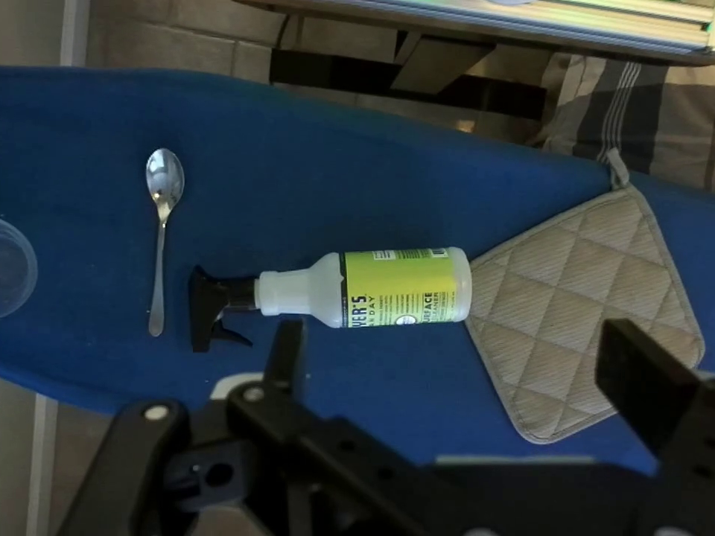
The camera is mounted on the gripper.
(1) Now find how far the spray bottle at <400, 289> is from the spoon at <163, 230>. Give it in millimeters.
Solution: ~225mm.
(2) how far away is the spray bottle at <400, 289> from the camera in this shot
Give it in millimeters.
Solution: ~467mm.
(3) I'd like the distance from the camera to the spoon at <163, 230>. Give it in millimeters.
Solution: ~502mm.
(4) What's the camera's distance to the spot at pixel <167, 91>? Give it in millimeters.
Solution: ~494mm.
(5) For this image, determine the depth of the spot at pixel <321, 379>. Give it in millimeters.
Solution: ~536mm.
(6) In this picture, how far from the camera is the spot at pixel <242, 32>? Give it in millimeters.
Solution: ~1343mm.
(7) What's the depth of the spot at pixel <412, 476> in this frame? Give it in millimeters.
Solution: ~85mm.
